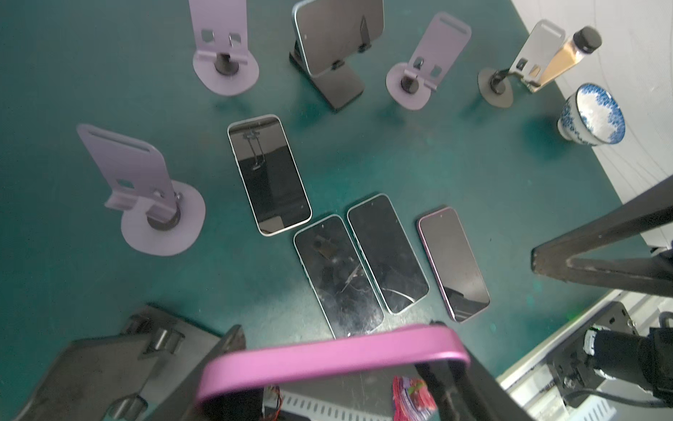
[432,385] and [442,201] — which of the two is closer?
[432,385]

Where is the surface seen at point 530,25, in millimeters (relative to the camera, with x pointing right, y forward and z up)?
(478, 590, 427)

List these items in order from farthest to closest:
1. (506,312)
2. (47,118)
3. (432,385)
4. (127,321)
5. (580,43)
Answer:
(580,43) → (506,312) → (47,118) → (127,321) → (432,385)

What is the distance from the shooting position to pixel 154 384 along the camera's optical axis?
0.800 feet

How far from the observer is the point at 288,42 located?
37.4 cm

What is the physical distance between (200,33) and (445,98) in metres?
0.394

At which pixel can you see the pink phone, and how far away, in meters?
[328, 363], 0.058 meters

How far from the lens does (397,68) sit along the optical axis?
0.422 m

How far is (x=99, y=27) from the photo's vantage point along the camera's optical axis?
0.995 ft

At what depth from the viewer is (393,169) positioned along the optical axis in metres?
0.378

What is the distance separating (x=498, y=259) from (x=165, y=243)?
1.547 feet

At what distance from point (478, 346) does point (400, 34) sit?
0.503 m

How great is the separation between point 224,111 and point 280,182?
0.120m

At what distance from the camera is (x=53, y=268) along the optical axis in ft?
0.805

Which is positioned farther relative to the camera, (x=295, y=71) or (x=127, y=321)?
(x=295, y=71)

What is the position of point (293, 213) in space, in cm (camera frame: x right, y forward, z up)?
(-5.7, 31.8, -0.3)

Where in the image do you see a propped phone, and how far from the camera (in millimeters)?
[338,31], 294 millimeters

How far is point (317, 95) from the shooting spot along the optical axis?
368 mm

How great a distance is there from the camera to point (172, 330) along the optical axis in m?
0.227
